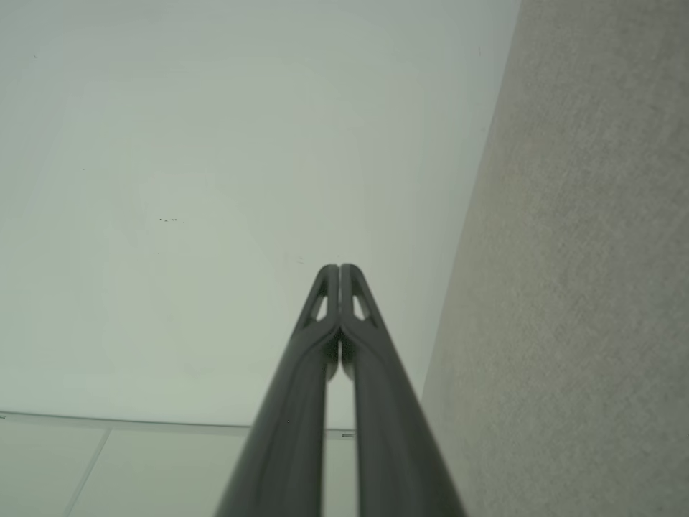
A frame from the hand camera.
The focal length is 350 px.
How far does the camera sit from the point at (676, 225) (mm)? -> 142
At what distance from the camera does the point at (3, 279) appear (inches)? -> 29.3
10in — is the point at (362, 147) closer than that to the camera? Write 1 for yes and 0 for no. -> 0
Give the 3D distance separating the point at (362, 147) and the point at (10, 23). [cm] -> 54.3
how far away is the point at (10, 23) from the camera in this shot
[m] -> 0.457
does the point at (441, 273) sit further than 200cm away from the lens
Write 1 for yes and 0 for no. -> 0
